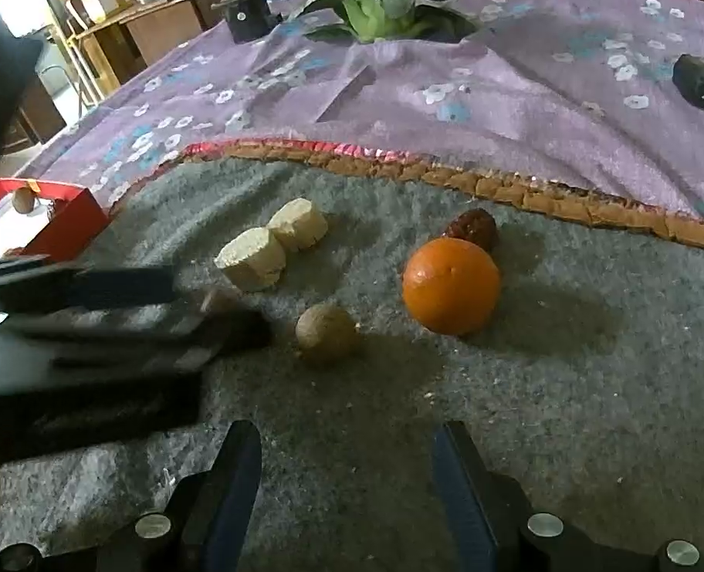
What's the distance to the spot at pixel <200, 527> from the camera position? 7.3 centimetres
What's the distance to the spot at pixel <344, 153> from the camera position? 26.0 centimetres
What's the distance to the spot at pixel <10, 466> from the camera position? 17.4 centimetres
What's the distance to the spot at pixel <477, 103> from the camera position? 26.6 centimetres
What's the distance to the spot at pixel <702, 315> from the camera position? 14.4 centimetres
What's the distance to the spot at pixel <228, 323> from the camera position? 15.8 centimetres
